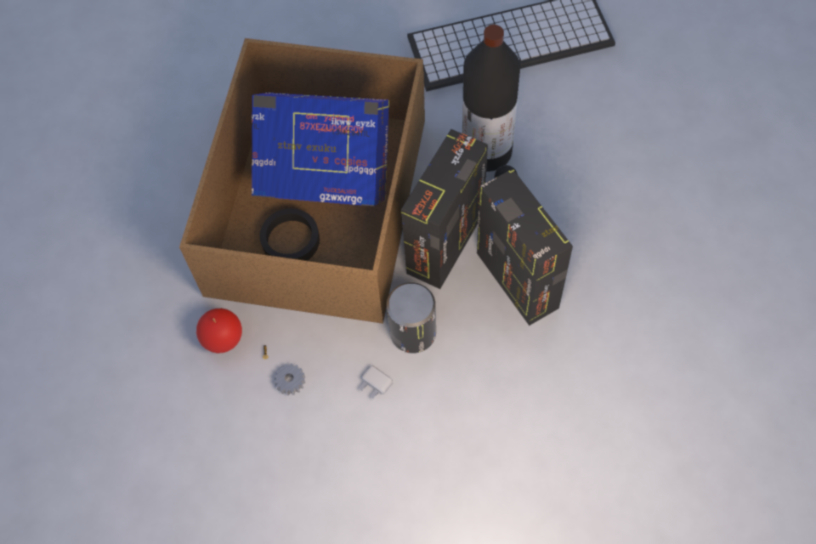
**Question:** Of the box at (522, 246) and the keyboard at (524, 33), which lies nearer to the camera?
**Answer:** box

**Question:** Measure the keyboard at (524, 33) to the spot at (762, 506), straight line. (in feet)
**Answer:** 3.0

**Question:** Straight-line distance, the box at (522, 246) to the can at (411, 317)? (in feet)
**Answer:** 0.6

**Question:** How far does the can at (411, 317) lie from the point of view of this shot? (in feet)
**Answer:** 5.1

